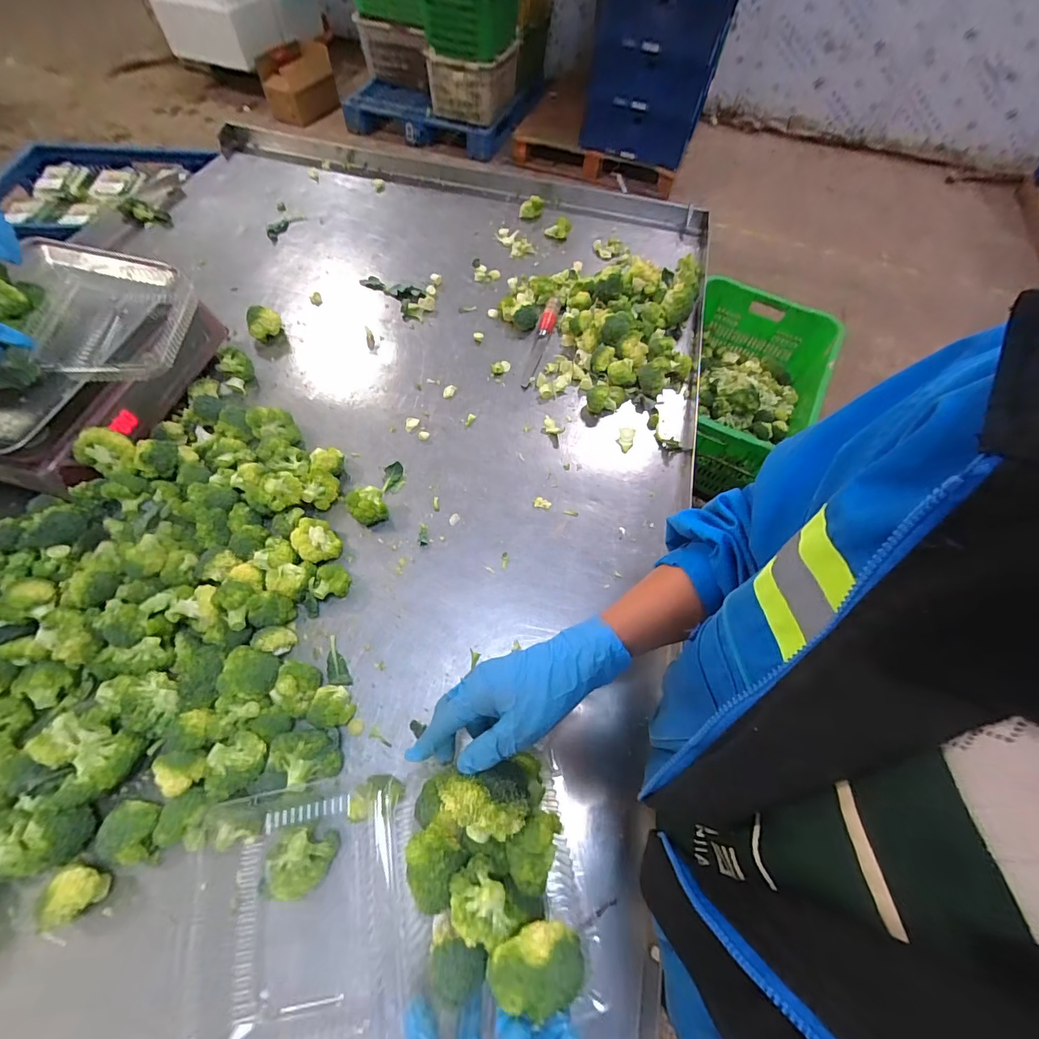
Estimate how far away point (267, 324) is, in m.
0.683
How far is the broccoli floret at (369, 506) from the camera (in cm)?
55.3
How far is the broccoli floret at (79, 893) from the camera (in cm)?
36.5
